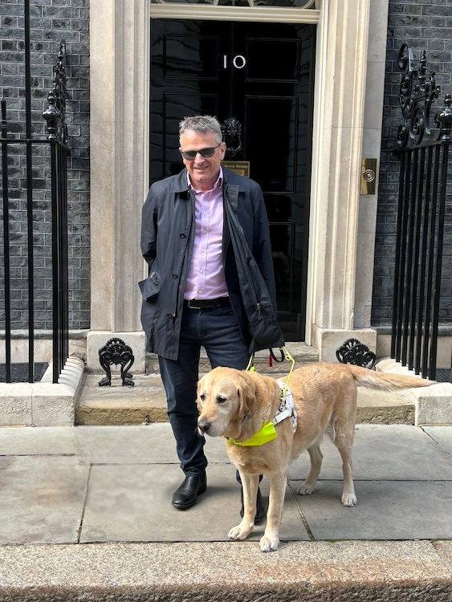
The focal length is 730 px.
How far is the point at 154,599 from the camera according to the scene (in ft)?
11.0

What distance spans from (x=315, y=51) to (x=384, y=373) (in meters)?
3.42

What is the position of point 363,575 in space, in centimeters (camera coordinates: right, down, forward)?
(65, 130, 346)

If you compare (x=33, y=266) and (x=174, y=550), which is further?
(x=33, y=266)

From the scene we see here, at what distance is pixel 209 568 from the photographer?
137 inches

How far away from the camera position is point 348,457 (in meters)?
4.18

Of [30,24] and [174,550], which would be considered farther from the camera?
[30,24]

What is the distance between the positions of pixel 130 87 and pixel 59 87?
0.63 m

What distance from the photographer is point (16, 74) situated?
235 inches

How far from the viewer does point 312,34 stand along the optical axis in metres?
6.38

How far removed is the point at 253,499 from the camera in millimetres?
3805

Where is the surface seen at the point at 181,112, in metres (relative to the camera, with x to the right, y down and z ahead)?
(-0.39, -1.64, 6.38)

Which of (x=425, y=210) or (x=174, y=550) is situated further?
(x=425, y=210)

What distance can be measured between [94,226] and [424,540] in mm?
3594

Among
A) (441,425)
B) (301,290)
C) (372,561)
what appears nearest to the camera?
(372,561)

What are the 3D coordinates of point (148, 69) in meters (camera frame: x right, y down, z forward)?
(-0.63, -1.88, 5.95)

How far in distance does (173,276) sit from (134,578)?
152 centimetres

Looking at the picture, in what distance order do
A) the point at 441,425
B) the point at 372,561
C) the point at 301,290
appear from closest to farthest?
the point at 372,561 < the point at 441,425 < the point at 301,290

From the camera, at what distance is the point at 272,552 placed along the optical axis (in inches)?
143

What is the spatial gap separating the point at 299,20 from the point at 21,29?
2.33 meters

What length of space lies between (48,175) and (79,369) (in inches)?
64.1

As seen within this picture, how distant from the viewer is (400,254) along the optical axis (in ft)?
20.7

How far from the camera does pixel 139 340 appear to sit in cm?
611
